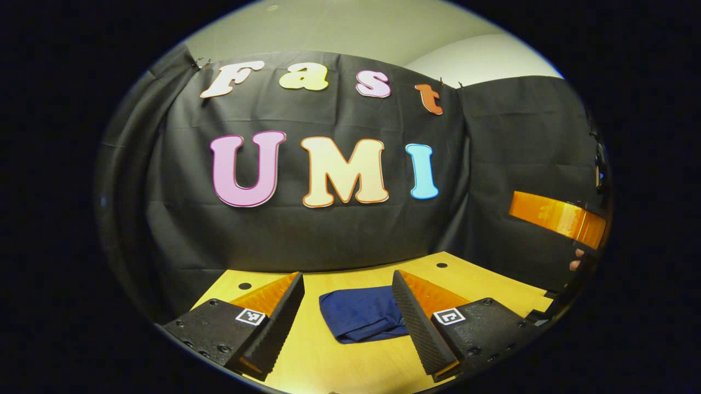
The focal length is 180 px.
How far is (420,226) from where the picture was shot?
0.793m

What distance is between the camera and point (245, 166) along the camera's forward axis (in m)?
0.552

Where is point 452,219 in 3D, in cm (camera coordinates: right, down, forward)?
(58.6, 12.3, 87.9)

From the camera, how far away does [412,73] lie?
2.373 ft

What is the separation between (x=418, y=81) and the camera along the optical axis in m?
0.740

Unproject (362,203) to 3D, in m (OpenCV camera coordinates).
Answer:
(0.047, 0.013, 0.692)

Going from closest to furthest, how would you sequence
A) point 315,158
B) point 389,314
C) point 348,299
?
1. point 389,314
2. point 348,299
3. point 315,158

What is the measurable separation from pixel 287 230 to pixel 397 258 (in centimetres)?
51.8

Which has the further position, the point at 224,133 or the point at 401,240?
the point at 401,240

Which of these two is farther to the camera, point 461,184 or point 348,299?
point 461,184

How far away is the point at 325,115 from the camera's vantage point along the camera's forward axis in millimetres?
619

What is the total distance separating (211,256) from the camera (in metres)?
0.567

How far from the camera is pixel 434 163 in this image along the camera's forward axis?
794 mm

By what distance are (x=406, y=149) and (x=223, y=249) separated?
956 mm

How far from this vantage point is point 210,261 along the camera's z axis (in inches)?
22.43

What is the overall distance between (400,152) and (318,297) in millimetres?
730

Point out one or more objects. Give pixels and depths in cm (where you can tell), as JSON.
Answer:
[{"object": "tabletop", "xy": [493, 279]}, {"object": "jeans", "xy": [361, 320], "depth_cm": 35.5}]

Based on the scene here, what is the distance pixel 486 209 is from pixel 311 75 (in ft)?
3.933
